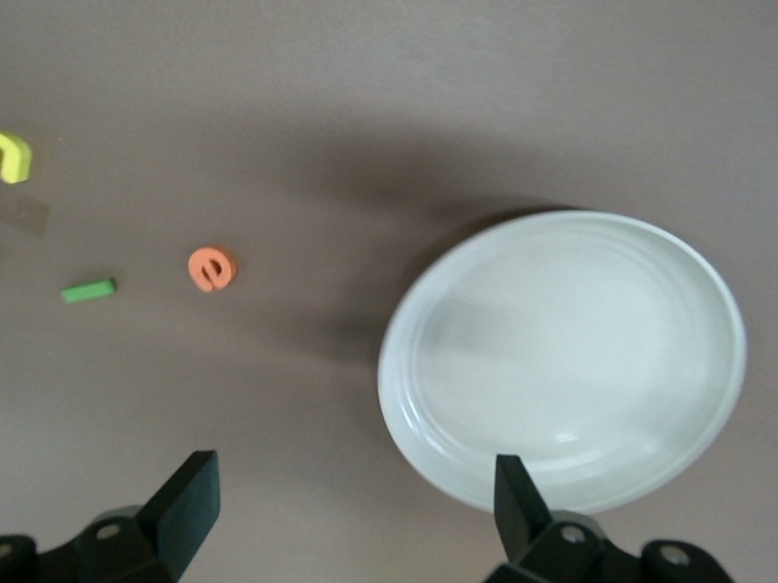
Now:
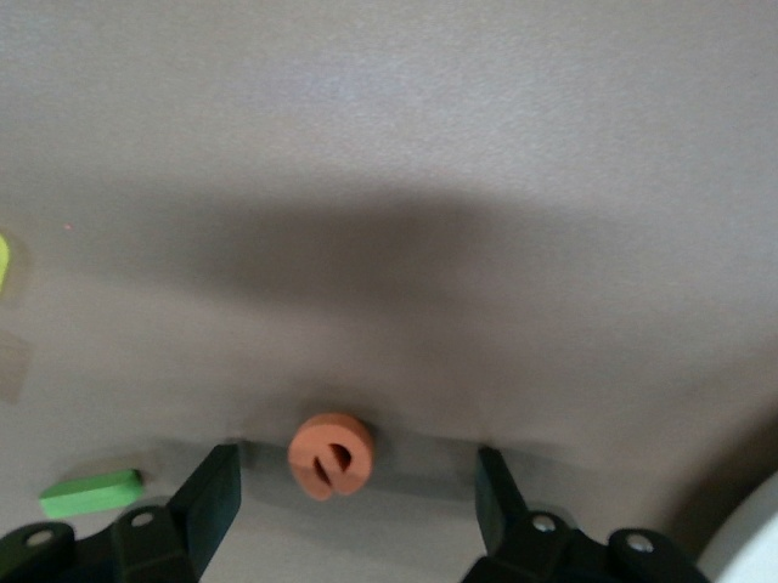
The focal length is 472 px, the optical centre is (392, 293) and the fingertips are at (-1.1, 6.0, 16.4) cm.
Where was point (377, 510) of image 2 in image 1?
[239, 303]
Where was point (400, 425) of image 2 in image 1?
[250, 254]
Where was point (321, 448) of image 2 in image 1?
[205, 261]
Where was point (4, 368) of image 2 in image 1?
[31, 220]
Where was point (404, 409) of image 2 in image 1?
[250, 245]
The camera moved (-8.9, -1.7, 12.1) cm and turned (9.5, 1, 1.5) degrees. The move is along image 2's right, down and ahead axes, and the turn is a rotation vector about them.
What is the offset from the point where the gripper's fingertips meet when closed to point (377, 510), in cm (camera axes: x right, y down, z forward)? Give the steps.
In image 1: (239, 303)
Lens distortion: small
Corrected for the turn = (239, 303) rotated by (-9.5, -1, -1.5) degrees = (228, 387)
Shift in x = 228 − 377 = -149 px
Pixels from centre = 228 − 392 = -164 px
Depth = (focal length × move right − pixels from centre × move ahead) / shift = (472 × (-8.9) − (-164) × 12.1) / (-149) = (-4200.8 − (-1984.4)) / (-149) = -2216.4 / (-149) = 14.9 cm
Right of the camera = (x − centre x) × depth / focal length = (377 − 392) × 14.9 / 472 = -0.5 cm
Down from the camera = (y − centre y) × depth / focal length = (510 − 293) × 14.9 / 472 = 6.9 cm
Offset = (right, down, depth) − fingertips = (-0.5, 6.9, 14.9) − (-1.1, 6.0, 16.4) = (0.6, 0.9, -1.5) cm
Between the fingers? yes
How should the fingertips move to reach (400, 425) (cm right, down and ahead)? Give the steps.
In image 1: (250, 254)
Lens distortion: small
Corrected for the turn = (250, 254) rotated by (-9.5, -1, -1.5) degrees = (241, 336)
Shift in x = 241 − 400 = -159 px
Pixels from centre = 241 − 392 = -151 px
Depth = (focal length × move right − pixels from centre × move ahead) / shift = (472 × (-8.9) − (-151) × 12.1) / (-159) = (-4200.8 − (-1827.1)) / (-159) = -2373.7 / (-159) = 14.9 cm
Right of the camera = (x − centre x) × depth / focal length = (400 − 392) × 14.9 / 472 = 0.3 cm
Down from the camera = (y − centre y) × depth / focal length = (425 − 293) × 14.9 / 472 = 4.2 cm
Offset = (right, down, depth) − fingertips = (0.3, 4.2, 14.9) − (-1.1, 6.0, 16.4) = (1.4, -1.8, -1.5) cm
Between the fingers? no
